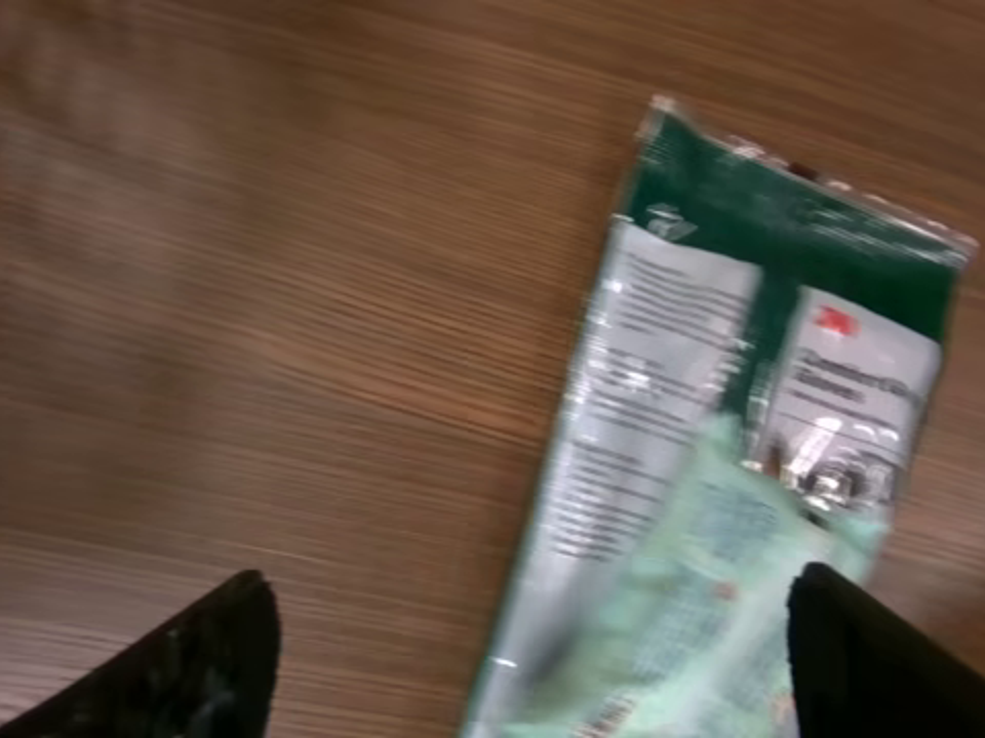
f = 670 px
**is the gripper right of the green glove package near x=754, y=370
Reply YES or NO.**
NO

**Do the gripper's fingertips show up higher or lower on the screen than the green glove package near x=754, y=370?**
lower

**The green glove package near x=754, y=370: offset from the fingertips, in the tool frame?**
right 7.8 centimetres, down 3.2 centimetres and forward 14.2 centimetres

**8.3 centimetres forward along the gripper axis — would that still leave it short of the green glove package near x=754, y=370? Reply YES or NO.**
YES

